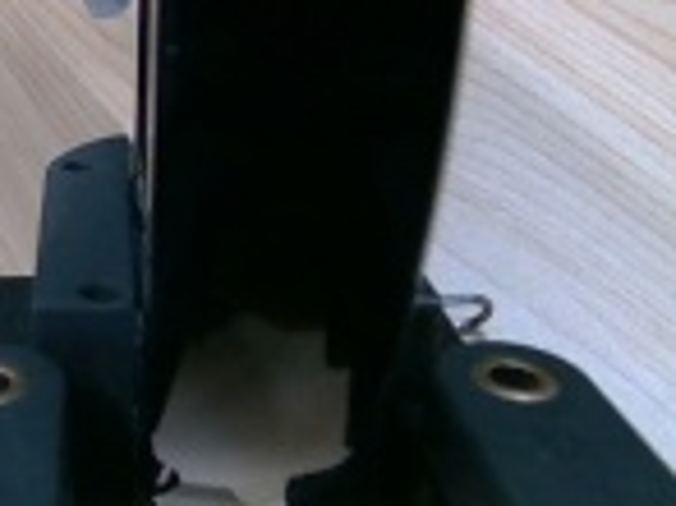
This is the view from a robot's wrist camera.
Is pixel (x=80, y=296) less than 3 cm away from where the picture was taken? no
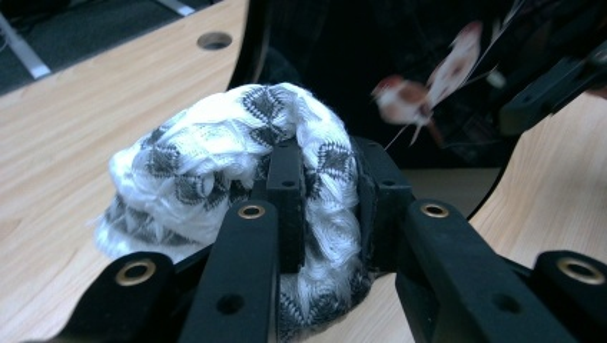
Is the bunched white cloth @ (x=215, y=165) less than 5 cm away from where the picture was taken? no
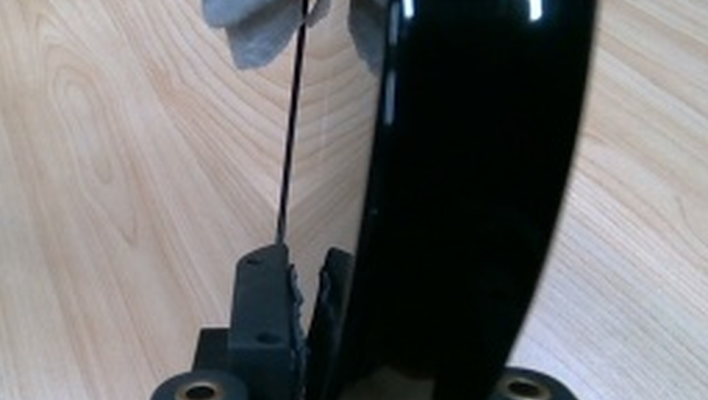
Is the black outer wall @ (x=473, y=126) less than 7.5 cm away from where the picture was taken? yes
